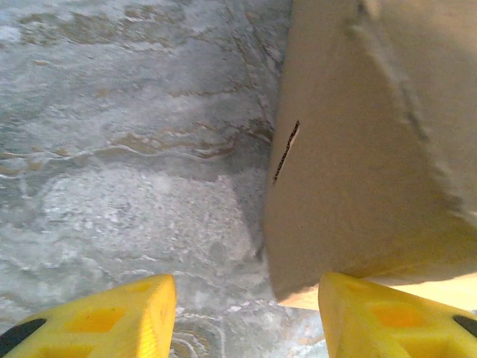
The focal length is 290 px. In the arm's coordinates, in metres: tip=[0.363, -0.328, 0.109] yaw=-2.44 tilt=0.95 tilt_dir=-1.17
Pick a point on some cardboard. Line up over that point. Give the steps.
Cardboard: pixel (365, 203)
Where the gripper would land: (186, 301)
Offset right in the picture ~ 0.022 m
Offset up in the picture ~ 0.022 m
Picture right, in the arm's axes = (cos(yaw), sin(yaw)) = (cos(-2.44), sin(-2.44)) = (-0.764, -0.645)
Picture up, in the arm's axes = (-sin(yaw), cos(yaw)) = (0.645, -0.764)
Move = offset right * picture right + offset up * picture up = 0.022 * (-0.764, -0.645) + 0.022 * (0.645, -0.764) = (-0.003, -0.031) m
New position = tip + move = (0.363, -0.328) + (-0.003, -0.031) = (0.360, -0.359) m
Length of the move = sqrt((-0.003)**2 + (-0.031)**2) = 0.031 m
Lined up to begin with (within 0.02 m)? 0.031 >= 0.02, so no
